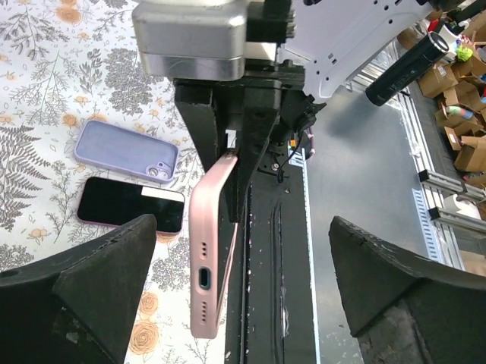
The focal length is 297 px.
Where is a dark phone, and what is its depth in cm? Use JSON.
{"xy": [131, 204], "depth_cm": 43.7}
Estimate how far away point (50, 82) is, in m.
0.47
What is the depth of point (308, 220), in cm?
57.4
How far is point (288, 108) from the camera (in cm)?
51.8
